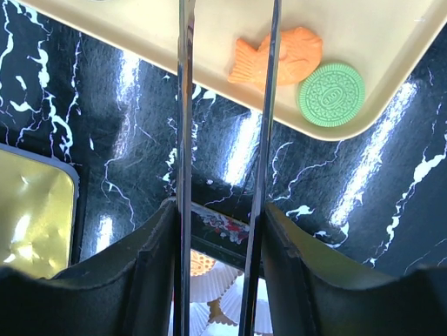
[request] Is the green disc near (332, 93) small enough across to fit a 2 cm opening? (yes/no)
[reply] No.
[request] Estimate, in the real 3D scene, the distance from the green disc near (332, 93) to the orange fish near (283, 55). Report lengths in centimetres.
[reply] Approx. 4.4 cm.
